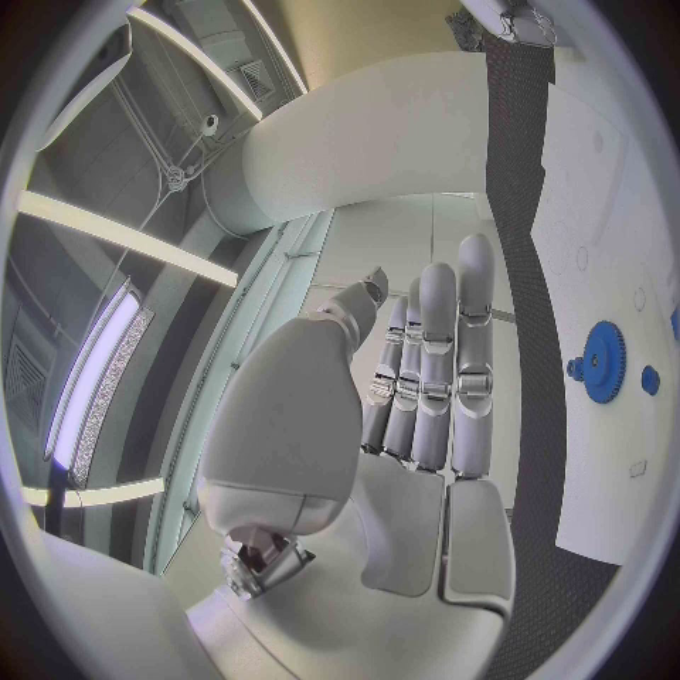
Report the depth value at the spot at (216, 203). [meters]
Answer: 1.570m
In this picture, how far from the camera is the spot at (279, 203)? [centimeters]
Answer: 143.4cm
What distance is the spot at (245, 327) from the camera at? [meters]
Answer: 1.795m
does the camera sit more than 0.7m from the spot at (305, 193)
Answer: Yep
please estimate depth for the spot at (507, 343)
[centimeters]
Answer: 101.8cm
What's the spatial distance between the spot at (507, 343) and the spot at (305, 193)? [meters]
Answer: 1.685m
